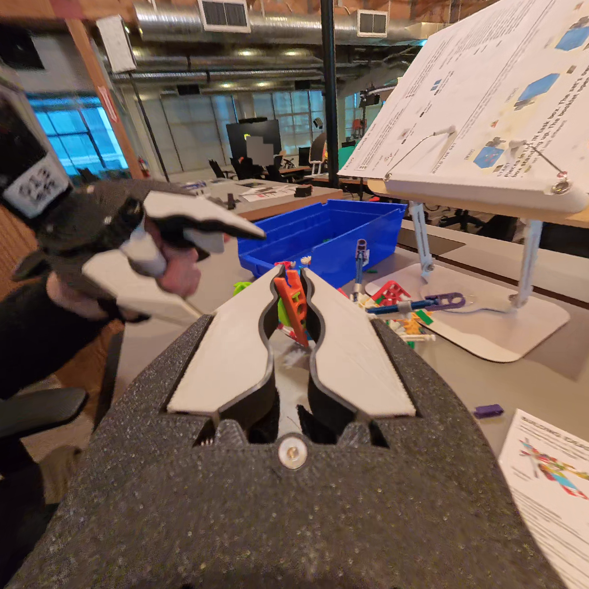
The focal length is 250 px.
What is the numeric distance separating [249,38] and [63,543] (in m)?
5.668

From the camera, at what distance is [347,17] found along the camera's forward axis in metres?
4.227

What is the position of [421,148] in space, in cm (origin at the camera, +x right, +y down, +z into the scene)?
(17.9, -20.6, 34.7)

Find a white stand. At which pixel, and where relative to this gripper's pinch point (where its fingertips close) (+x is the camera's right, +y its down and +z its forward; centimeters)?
(478, 325), offset (23.8, 5.4, 16.8)

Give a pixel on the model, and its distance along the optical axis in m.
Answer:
(397,305), 0.185 m

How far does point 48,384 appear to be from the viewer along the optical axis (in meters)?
1.182

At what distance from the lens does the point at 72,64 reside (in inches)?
164.16

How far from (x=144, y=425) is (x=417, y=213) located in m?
0.409

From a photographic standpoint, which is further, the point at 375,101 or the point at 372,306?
the point at 375,101

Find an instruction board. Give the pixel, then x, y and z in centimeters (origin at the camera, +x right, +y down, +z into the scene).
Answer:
(478,112), at (22.5, -22.3, 30.2)

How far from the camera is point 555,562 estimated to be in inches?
5.51

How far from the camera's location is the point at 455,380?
0.260 meters

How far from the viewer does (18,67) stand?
3881mm

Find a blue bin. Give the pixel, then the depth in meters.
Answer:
(318, 236), 0.641 meters

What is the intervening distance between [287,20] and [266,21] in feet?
1.251

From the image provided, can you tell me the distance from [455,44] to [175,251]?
519mm

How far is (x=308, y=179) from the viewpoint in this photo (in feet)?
9.885

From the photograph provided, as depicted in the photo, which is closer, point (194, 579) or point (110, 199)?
point (194, 579)

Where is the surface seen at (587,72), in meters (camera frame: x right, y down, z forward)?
(0.274, -0.208, 0.231)

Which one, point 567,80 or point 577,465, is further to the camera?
point 567,80

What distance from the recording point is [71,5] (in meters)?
3.267

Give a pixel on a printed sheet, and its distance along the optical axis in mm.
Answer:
(547,494), 168 mm
